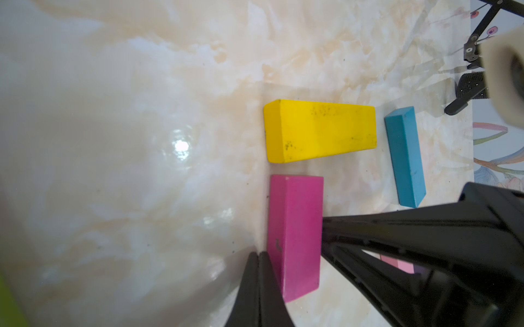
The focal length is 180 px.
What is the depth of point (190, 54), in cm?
8.0
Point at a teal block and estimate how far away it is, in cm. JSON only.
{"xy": [405, 156], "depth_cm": 17.0}
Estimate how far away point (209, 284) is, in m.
0.085
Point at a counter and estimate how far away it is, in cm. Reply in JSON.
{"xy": [113, 141], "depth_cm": 6.6}
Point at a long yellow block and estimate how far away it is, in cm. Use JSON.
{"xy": [320, 130], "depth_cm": 10.2}
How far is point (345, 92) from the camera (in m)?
0.140
